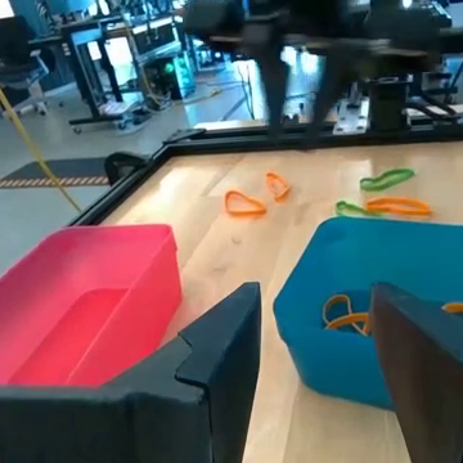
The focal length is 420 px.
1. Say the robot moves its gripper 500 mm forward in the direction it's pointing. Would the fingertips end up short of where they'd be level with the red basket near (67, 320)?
No.
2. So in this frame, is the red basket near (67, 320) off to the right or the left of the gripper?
left
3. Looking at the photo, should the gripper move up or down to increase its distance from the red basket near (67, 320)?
up
